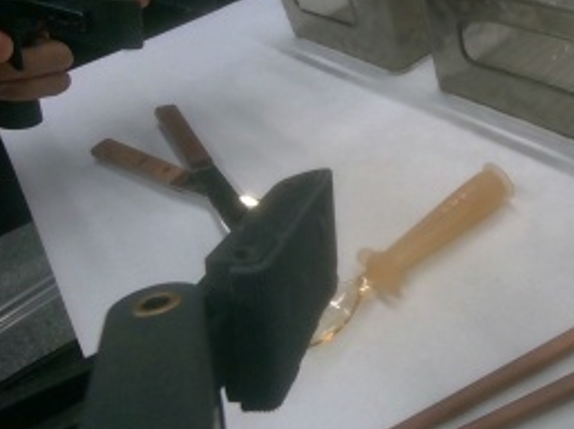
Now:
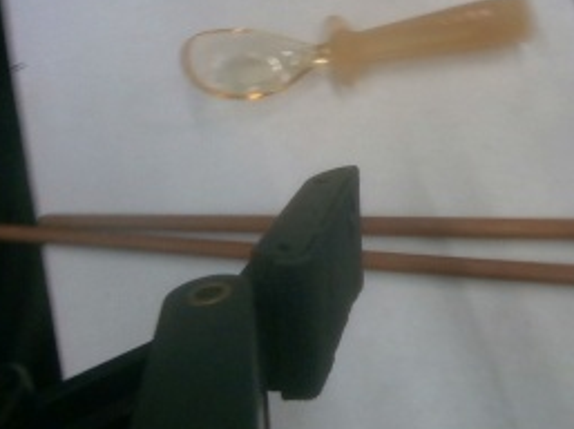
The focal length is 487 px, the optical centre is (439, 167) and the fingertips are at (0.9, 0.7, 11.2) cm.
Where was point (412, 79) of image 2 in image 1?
[444, 264]
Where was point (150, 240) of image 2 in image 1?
out of view
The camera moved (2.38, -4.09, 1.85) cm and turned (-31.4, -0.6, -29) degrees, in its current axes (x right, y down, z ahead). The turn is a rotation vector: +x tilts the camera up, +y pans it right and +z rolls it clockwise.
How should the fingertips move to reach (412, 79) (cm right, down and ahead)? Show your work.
Same point in image 1: (444, 264)
Lens distortion: small
Without the rotation = (444, 264) rotated by (31.4, 0.6, 29) degrees = (469, -8)
Shift in y = -8 - 79 = -87 px
Pixels from centre = -8 - 167 = -175 px
Depth = (focal length × move down - pixels from centre × move ahead) / shift = (487 × (-4.09) - (-175) × 1.85) / (-87) = (-1991.83 - (-323.75)) / (-87) = -1668.08 / (-87) = 19.2 cm
Right of the camera = (x - centre x) × depth / focal length = (412 - 439) × 19.2 / 487 = -1.1 cm
Down from the camera = (y - centre y) × depth / focal length = (79 - 167) × 19.2 / 487 = -3.5 cm
From the fingertips = (right, down, depth) - fingertips = (-1.1, -3.5, 19.2) - (0.9, 0.7, 11.2) = (-2.0, -4.2, 8.0) cm
Would the fingertips close on that exact spot? no
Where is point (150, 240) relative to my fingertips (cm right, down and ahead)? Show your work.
Same point in image 1: out of view, so can't triangulate
Estimated depth ≈ 16.3 cm
Right of the camera = (x - centre x) × depth / focal length = (150 - 439) × 16.3 / 487 = -9.7 cm
Down from the camera = (y - centre y) × depth / focal length = (240 - 167) × 16.3 / 487 = 2.4 cm
From the fingertips = (right, down, depth) - fingertips = (-9.7, 2.4, 16.3) - (0.9, 0.7, 11.2) = (-10.6, 1.7, 5.1) cm
Would the fingertips close on that exact spot? no
